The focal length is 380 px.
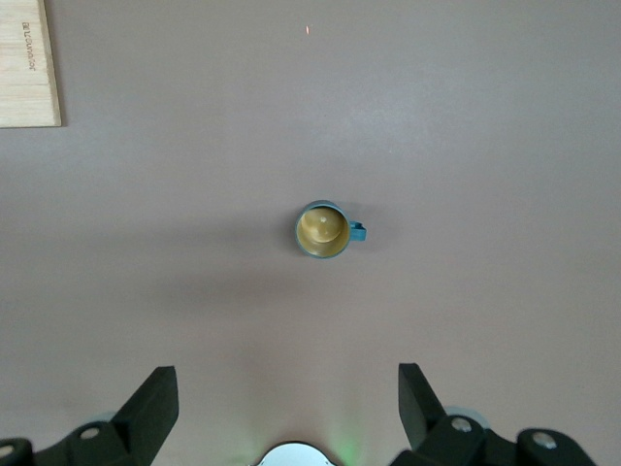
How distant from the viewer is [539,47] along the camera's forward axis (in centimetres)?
57.8

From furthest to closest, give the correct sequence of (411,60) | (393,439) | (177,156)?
(393,439), (177,156), (411,60)

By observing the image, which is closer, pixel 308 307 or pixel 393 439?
pixel 308 307

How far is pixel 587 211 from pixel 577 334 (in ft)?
0.730

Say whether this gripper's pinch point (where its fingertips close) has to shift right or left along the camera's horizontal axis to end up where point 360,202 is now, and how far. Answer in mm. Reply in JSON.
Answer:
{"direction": "right", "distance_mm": 91}

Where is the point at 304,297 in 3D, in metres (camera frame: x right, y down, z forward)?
(-0.016, 0.113, 0.673)

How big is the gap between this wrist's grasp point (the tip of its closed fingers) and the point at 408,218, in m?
0.512

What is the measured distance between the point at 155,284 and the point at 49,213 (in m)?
0.224

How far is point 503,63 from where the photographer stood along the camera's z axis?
58.5cm

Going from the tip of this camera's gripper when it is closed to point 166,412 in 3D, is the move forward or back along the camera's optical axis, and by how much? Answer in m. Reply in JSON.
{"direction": "back", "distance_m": 0.024}

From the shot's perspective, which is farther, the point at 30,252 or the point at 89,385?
the point at 89,385

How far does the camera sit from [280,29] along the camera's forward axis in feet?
1.930

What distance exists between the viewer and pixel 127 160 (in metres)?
0.638

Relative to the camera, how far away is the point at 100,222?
2.167 ft

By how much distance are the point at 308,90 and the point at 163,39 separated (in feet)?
0.807

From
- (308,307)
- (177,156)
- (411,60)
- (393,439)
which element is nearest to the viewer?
(411,60)

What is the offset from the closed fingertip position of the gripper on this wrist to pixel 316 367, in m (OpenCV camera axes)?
(0.018, 0.188, 0.535)

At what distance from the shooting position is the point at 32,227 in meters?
0.667

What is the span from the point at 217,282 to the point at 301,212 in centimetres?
19.8

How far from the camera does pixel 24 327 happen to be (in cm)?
70.6

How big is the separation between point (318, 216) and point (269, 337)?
0.796 ft

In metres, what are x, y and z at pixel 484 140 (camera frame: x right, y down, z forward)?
(0.280, -0.153, 0.608)

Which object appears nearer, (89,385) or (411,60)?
(411,60)

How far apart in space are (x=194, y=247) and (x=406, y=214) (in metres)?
0.372

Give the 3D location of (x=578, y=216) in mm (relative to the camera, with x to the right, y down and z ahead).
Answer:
(447, -30, 626)

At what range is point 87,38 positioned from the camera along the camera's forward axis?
60.2 centimetres

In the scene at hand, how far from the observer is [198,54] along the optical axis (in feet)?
1.969
